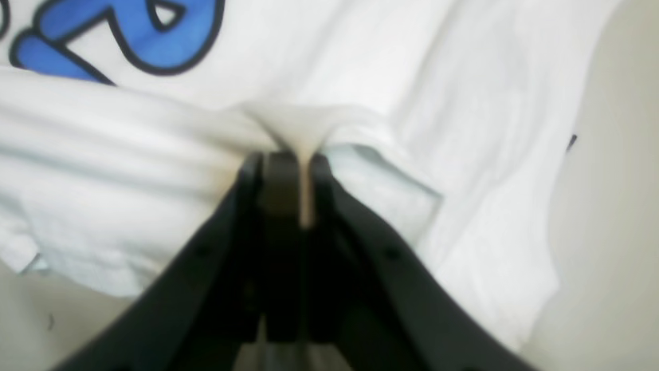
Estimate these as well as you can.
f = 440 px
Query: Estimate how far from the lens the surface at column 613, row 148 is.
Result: Close to 0.160m.
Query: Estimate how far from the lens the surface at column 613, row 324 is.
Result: Close to 0.161m.
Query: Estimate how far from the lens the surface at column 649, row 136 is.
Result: Close to 0.160m.
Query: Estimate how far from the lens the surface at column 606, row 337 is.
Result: Close to 0.161m.
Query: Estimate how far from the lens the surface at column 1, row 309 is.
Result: Close to 0.197m.
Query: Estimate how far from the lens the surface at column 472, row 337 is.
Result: Close to 0.065m.
